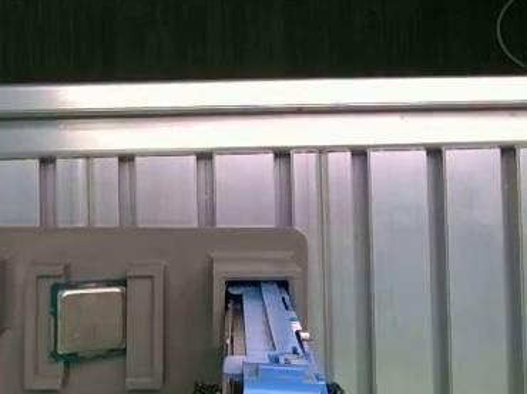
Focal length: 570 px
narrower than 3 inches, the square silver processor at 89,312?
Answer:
yep
